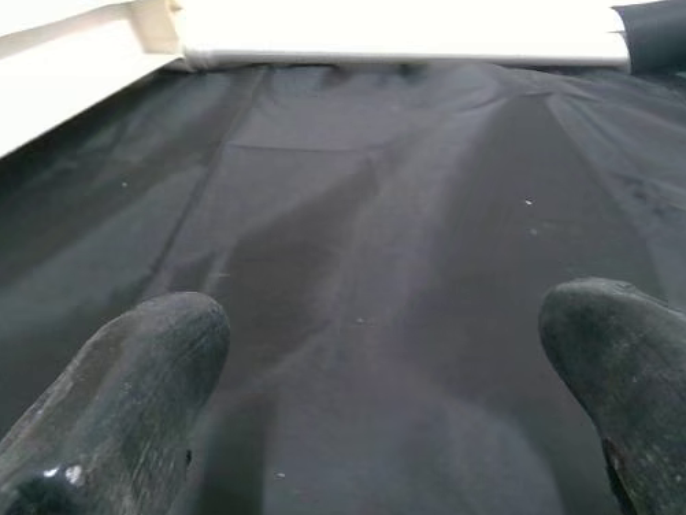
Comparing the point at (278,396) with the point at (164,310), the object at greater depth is the point at (278,396).
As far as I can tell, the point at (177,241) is two hundred forty-two millimetres from the camera.
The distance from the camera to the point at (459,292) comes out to two hundred six millimetres.
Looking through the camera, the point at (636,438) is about seventy-six millimetres away.
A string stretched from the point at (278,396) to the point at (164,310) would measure ninety-three millimetres.
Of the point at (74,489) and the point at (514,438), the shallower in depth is the point at (74,489).
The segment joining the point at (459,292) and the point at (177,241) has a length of one hundred twenty-three millimetres.
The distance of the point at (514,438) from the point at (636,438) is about eighty-one millimetres.
